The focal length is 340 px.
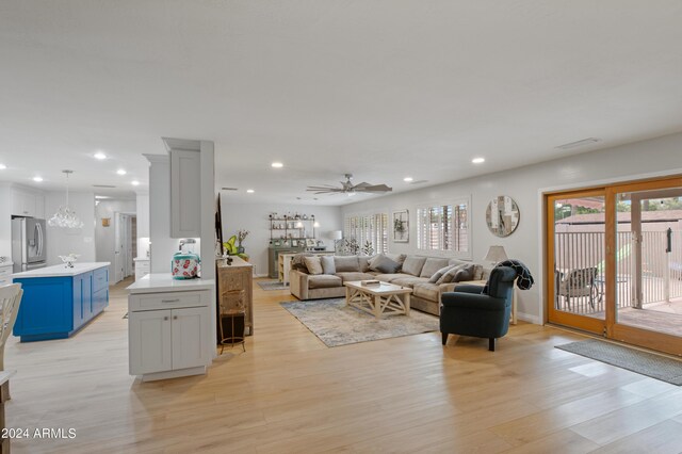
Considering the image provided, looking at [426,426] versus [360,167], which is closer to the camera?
[426,426]

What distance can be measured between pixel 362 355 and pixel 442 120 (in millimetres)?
2666

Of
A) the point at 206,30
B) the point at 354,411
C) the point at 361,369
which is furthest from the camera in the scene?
the point at 361,369

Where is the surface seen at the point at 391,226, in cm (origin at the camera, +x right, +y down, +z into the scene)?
(135, -1, 910)

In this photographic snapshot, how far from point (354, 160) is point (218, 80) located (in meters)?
2.77

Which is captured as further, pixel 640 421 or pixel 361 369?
pixel 361 369

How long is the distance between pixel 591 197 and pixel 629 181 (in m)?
0.51

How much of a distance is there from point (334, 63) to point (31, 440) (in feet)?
10.6

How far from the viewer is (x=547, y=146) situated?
4.17 metres

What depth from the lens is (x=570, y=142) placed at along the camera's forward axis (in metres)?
3.98

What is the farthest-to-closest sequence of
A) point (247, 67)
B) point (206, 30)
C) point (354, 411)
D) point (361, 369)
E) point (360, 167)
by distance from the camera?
point (360, 167) > point (361, 369) > point (354, 411) > point (247, 67) > point (206, 30)

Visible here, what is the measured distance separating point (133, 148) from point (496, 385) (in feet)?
15.3

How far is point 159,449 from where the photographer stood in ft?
7.26

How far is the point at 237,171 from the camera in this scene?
18.2ft

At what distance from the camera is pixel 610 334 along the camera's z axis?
4375 mm

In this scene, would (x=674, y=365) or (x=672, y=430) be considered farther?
(x=674, y=365)

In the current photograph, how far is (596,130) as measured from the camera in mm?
3531

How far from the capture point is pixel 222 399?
2.90m

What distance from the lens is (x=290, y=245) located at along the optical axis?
11.2 meters

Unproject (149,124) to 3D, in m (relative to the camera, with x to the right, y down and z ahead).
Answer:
(-1.79, -0.96, 3.20)

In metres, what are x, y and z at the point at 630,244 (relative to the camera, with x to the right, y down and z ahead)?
(3.59, 0.22, 4.24)

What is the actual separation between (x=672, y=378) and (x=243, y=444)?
3887 mm

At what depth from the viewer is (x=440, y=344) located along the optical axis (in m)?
4.25
